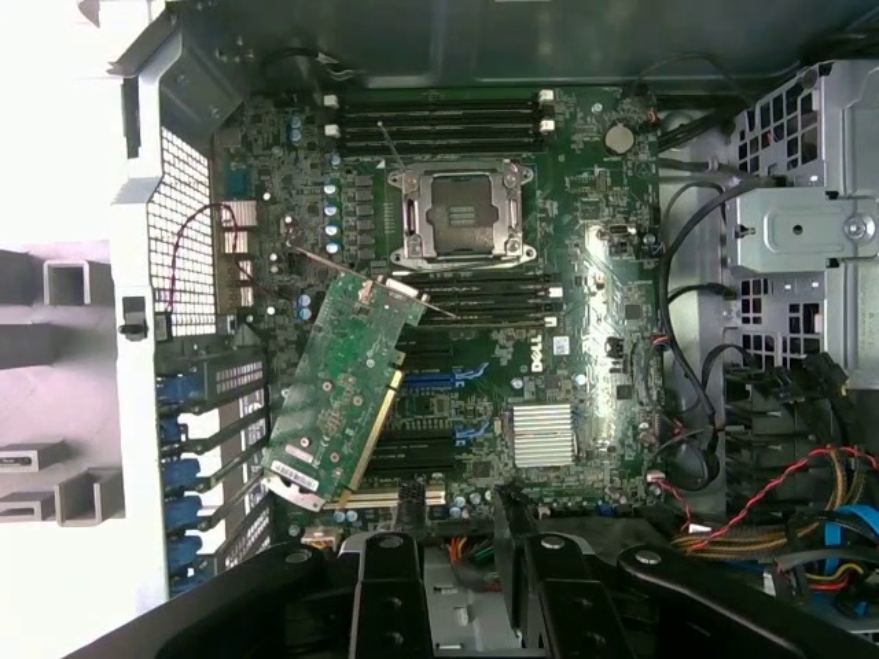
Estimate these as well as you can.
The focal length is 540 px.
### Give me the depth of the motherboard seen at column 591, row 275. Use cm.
About 38.9 centimeters

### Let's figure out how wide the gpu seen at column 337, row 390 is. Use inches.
About 2.6 inches

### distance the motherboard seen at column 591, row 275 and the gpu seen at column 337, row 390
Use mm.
About 196 millimeters

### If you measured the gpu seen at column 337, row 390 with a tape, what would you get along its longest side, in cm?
About 14.7 centimeters

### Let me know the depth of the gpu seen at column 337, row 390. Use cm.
About 35.8 centimeters

